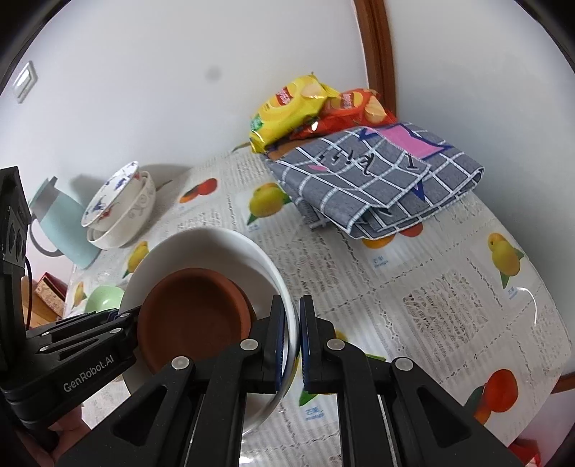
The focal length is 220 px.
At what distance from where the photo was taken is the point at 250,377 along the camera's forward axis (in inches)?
2.55

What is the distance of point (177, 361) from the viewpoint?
6.4 centimetres

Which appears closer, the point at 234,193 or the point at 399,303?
the point at 399,303

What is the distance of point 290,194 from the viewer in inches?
11.58

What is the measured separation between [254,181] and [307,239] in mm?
166

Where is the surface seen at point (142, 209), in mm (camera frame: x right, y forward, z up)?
(-275, 337, 66)

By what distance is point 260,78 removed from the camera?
0.383 m

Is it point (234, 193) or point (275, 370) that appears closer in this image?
point (275, 370)

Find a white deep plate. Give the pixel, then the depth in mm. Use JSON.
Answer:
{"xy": [215, 247], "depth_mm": 130}

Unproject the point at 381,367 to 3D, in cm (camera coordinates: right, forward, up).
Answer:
(3.2, 6.7, -4.4)

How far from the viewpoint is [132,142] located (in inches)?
14.54

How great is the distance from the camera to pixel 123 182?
1.302 ft

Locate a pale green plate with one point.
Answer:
(103,298)

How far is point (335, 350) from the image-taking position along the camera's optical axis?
74mm

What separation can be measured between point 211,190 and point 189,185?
0.078 m

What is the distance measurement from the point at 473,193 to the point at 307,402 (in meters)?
0.351

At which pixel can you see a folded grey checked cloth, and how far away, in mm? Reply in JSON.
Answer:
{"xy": [377, 183], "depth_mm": 255}

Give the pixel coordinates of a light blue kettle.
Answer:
(60, 222)

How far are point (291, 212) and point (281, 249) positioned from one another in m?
0.064

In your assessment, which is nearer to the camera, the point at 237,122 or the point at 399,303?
the point at 399,303

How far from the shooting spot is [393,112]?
479 millimetres
